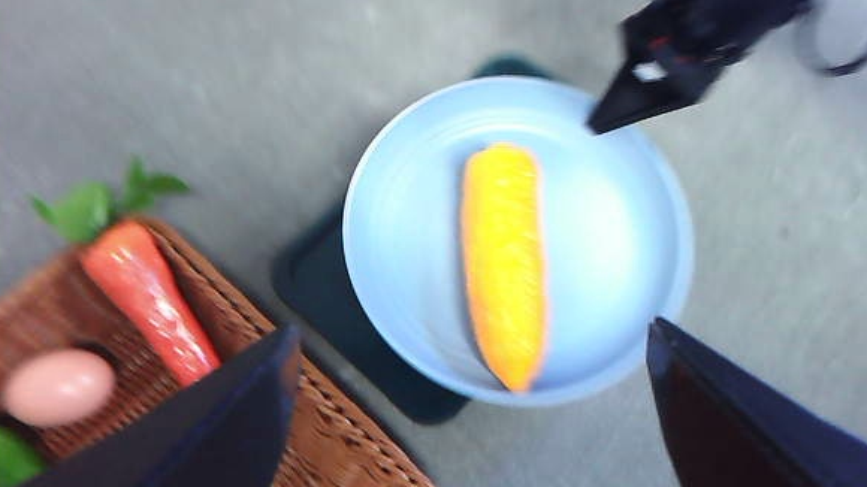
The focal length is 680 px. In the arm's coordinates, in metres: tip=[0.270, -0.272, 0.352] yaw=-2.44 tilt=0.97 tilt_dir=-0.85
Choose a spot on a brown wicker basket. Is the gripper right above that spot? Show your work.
Brown wicker basket: pixel (347, 475)
Where the gripper would land: below the image
Offset right in the image ~ -0.084 m
Offset up in the image ~ 0.037 m
Image right, in the arm's axes = (cos(yaw), sin(yaw)) = (cos(-2.44), sin(-2.44)) = (-0.764, -0.645)
Image up, in the arm's axes = (-sin(yaw), cos(yaw)) = (0.645, -0.764)
Move = offset right * image right + offset up * image up = -0.084 * (-0.764, -0.645) + 0.037 * (0.645, -0.764) = (0.088, 0.026) m
New position = tip + move = (0.270, -0.272) + (0.088, 0.026) = (0.358, -0.246) m
Length of the move = sqrt(0.088**2 + 0.026**2) = 0.092 m
Lined up (within 0.02 m)? 0.092 >= 0.02, so no
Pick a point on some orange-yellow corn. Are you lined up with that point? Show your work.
Orange-yellow corn: pixel (505, 263)
Where the gripper would land: below the image
Offset right in the image ~ 0.008 m
Offset up in the image ~ 0.140 m
Image right, in the arm's axes = (cos(yaw), sin(yaw)) = (cos(-2.44), sin(-2.44)) = (-0.764, -0.645)
Image up, in the arm's axes = (-sin(yaw), cos(yaw)) = (0.645, -0.764)
Move = offset right * image right + offset up * image up = 0.008 * (-0.764, -0.645) + 0.140 * (0.645, -0.764) = (0.084, -0.112) m
New position = tip + move = (0.270, -0.272) + (0.084, -0.112) = (0.354, -0.384) m
Length of the move = sqrt(0.084**2 + (-0.112)**2) = 0.140 m
Lined up (within 0.02 m)? 0.140 >= 0.02, so no
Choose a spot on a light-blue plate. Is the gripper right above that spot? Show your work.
Light-blue plate: pixel (615, 251)
Where the gripper would land: below the image
Offset right in the image ~ 0.081 m
Offset up in the image ~ 0.173 m
Image right, in the arm's axes = (cos(yaw), sin(yaw)) = (cos(-2.44), sin(-2.44)) = (-0.764, -0.645)
Image up, in the arm's axes = (-sin(yaw), cos(yaw)) = (0.645, -0.764)
Move = offset right * image right + offset up * image up = 0.081 * (-0.764, -0.645) + 0.173 * (0.645, -0.764) = (0.050, -0.184) m
New position = tip + move = (0.270, -0.272) + (0.050, -0.184) = (0.320, -0.456) m
Length of the move = sqrt(0.050**2 + (-0.184)**2) = 0.191 m
Lined up (within 0.02 m)? 0.191 >= 0.02, so no
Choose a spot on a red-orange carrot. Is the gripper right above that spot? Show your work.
Red-orange carrot: pixel (148, 296)
Where the gripper would land: below the image
Offset right in the image ~ -0.203 m
Offset up in the image ~ 0.128 m
Image right, in the arm's axes = (cos(yaw), sin(yaw)) = (cos(-2.44), sin(-2.44)) = (-0.764, -0.645)
Image up, in the arm's axes = (-sin(yaw), cos(yaw)) = (0.645, -0.764)
Move = offset right * image right + offset up * image up = -0.203 * (-0.764, -0.645) + 0.128 * (0.645, -0.764) = (0.238, 0.033) m
New position = tip + move = (0.270, -0.272) + (0.238, 0.033) = (0.508, -0.239) m
Length of the move = sqrt(0.238**2 + 0.033**2) = 0.240 m
Lined up (within 0.02 m)? 0.240 >= 0.02, so no
